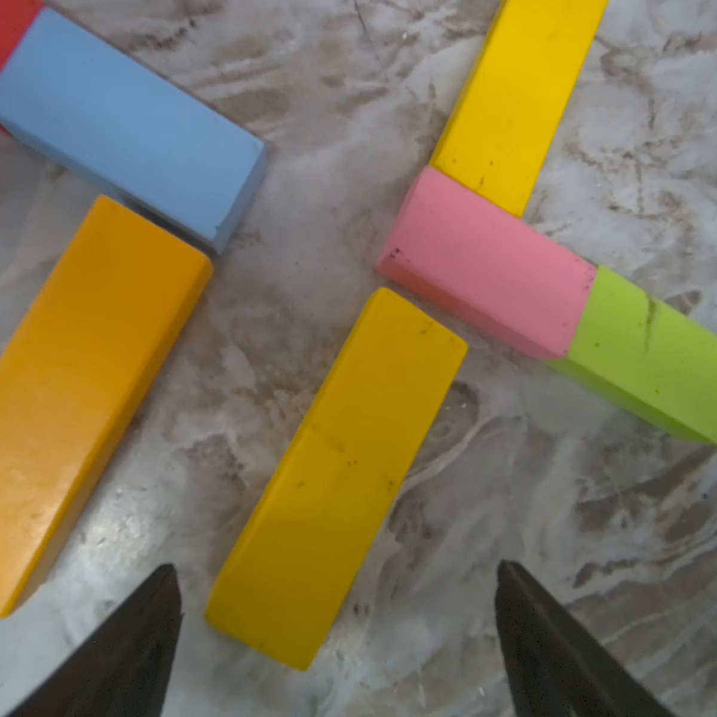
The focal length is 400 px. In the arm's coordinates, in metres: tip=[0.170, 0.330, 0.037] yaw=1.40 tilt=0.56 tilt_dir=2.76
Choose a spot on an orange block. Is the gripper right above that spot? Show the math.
Orange block: at (42, 410)
Spot straight below the gripper: (339, 572)
Offset right in the picture ≈ -0.069 m
Offset up in the picture ≈ 0.038 m
Picture right, in the arm's axes = (cos(yaw), sin(yaw)) = (cos(1.40), sin(1.40)) = (0.170, 0.985)
Picture up, in the arm's axes = (-sin(yaw), cos(yaw)) = (-0.985, 0.170)
Move = offset right · picture right + offset up · picture up = -0.069 · (0.170, 0.985) + 0.038 · (-0.985, 0.170) = (-0.049, -0.062) m
New position = tip + move = (0.170, 0.330) + (-0.049, -0.062) = (0.121, 0.268) m
Distance to move = √((-0.049)² + (-0.062)²) = 0.079 m
Lined up (within 0.02 m)? 0.079 ≥ 0.02, so no
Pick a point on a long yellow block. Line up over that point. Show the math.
Long yellow block: at (334, 478)
Spot straight below the gripper: (339, 572)
Offset right in the picture ≈ -0.002 m
Offset up in the picture ≈ 0.022 m
Picture right, in the arm's axes = (cos(yaw), sin(yaw)) = (cos(1.40), sin(1.40)) = (0.170, 0.985)
Picture up, in the arm's axes = (-sin(yaw), cos(yaw)) = (-0.985, 0.170)
Move = offset right · picture right + offset up · picture up = -0.002 · (0.170, 0.985) + 0.022 · (-0.985, 0.170) = (-0.022, 0.002) m
New position = tip + move = (0.170, 0.330) + (-0.022, 0.002) = (0.148, 0.332) m
Distance to move = √((-0.022)² + 0.002²) = 0.022 m
Already lined up (within 0.02 m)? 0.022 ≥ 0.02, so no
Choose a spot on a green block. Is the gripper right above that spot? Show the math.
Green block: at (657, 354)
Spot straight below the gripper: (339, 572)
Offset right in the picture ≈ 0.097 m
Offset up in the picture ≈ 0.054 m
Picture right, in the arm's axes = (cos(yaw), sin(yaw)) = (cos(1.40), sin(1.40)) = (0.170, 0.985)
Picture up, in the arm's axes = (-sin(yaw), cos(yaw)) = (-0.985, 0.170)
Move = offset right · picture right + offset up · picture up = 0.097 · (0.170, 0.985) + 0.054 · (-0.985, 0.170) = (-0.037, 0.105) m
New position = tip + move = (0.170, 0.330) + (-0.037, 0.105) = (0.133, 0.435) m
Distance to move = √((-0.037)² + 0.105²) = 0.111 m
Lined up (within 0.02 m)? 0.111 ≥ 0.02, so no
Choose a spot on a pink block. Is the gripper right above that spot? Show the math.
Pink block: at (482, 260)
Spot straight below the gripper: (339, 572)
Offset right in the picture ≈ 0.039 m
Offset up in the picture ≈ 0.078 m
Picture right, in the arm's axes = (cos(yaw), sin(yaw)) = (cos(1.40), sin(1.40)) = (0.170, 0.985)
Picture up, in the arm's axes = (-sin(yaw), cos(yaw)) = (-0.985, 0.170)
Move = offset right · picture right + offset up · picture up = 0.039 · (0.170, 0.985) + 0.078 · (-0.985, 0.170) = (-0.070, 0.052) m
New position = tip + move = (0.170, 0.330) + (-0.070, 0.052) = (0.100, 0.382) m
Distance to move = √((-0.070)² + 0.052²) = 0.087 m
Lined up (within 0.02 m)? 0.087 ≥ 0.02, so no
